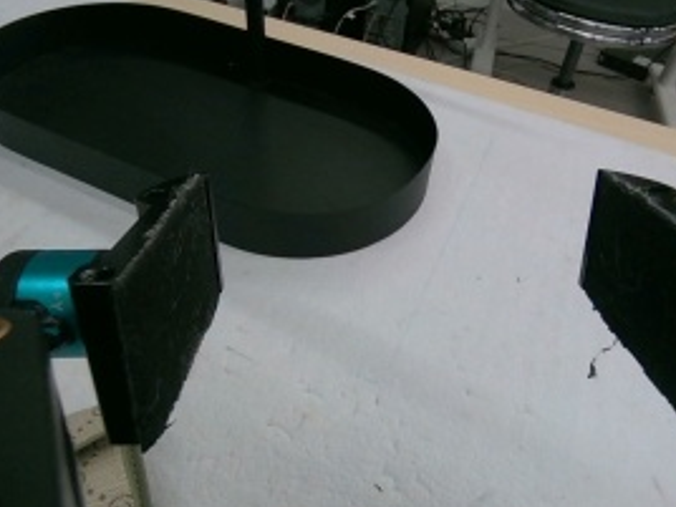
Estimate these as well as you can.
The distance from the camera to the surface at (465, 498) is 7.7 inches.
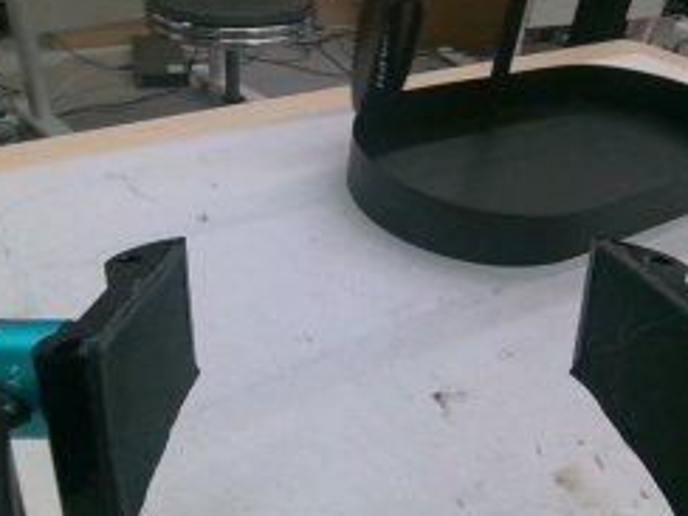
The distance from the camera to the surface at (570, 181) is 15.1 inches.
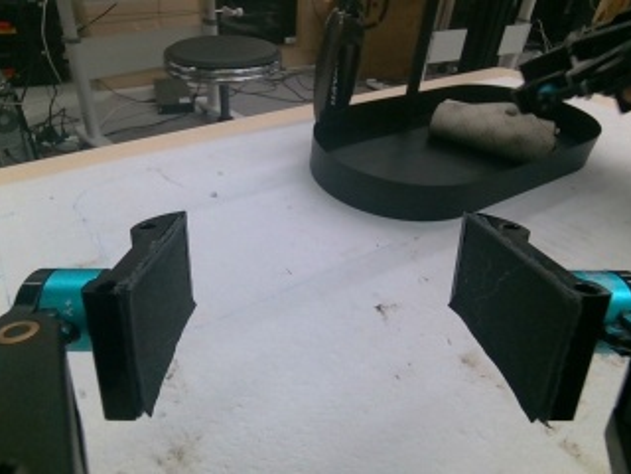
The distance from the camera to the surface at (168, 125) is 76.8 inches.
